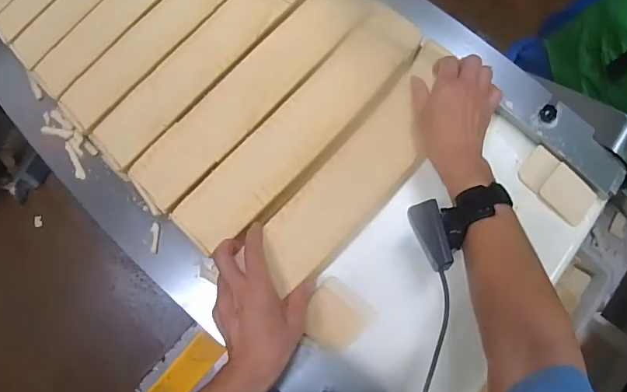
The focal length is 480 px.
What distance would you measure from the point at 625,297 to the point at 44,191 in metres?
2.170

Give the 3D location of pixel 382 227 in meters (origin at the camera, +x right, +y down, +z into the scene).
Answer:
(0.086, 0.039, 0.590)

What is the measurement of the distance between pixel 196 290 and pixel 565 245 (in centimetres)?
49.5

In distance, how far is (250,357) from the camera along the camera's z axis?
454 mm

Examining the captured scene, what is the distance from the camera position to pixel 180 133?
22.60 inches

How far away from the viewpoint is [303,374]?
551 mm

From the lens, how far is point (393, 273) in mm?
567

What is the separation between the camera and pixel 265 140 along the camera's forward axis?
22.25 inches

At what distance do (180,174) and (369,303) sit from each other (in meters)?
0.275

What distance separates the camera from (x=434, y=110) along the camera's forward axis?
0.512 m

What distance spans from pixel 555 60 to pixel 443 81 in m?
0.474

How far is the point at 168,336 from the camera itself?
4.563ft

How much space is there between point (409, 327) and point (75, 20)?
2.101 feet

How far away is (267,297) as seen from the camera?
19.11 inches

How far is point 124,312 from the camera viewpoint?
1483 millimetres

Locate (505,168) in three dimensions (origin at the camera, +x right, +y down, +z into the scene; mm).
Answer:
(256, -36, 604)

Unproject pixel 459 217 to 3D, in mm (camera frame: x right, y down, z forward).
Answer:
(144, 22, 458)
